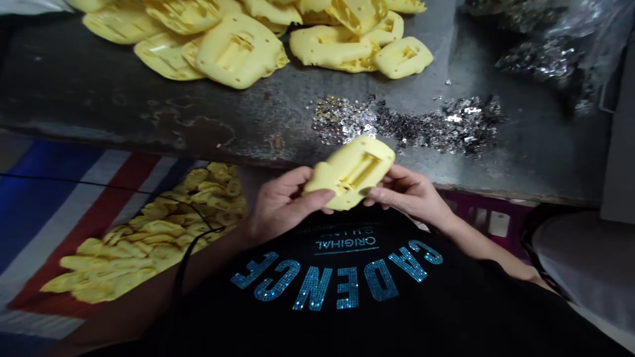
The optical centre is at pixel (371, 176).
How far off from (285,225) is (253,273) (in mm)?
54

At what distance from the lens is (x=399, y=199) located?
0.598 ft

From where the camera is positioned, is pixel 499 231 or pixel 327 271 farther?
pixel 499 231

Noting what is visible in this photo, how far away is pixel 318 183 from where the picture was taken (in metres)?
0.17

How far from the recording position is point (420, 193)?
0.19m

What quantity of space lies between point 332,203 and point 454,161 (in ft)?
0.75

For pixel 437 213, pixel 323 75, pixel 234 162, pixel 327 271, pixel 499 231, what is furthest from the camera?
pixel 499 231

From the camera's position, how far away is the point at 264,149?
0.762ft

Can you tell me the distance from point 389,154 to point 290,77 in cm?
23.4

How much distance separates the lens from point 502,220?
3.607 ft

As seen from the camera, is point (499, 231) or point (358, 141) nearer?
point (358, 141)

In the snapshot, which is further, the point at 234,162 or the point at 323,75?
the point at 323,75

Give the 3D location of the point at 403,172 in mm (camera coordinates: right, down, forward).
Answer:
(38, -7, 192)

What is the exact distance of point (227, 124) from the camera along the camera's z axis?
0.23 meters

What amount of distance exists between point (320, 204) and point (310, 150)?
0.12 meters

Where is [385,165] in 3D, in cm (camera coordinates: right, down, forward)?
(1.5, -1.6, 17.7)

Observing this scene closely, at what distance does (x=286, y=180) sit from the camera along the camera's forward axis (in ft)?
0.55

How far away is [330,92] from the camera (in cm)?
25.3

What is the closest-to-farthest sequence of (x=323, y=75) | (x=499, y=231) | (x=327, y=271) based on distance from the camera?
(x=327, y=271)
(x=323, y=75)
(x=499, y=231)

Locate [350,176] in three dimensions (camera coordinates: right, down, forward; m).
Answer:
(-0.025, -0.002, 0.179)

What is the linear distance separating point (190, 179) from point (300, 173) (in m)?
1.03

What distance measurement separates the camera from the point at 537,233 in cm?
47.6

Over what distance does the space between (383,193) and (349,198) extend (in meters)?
0.04
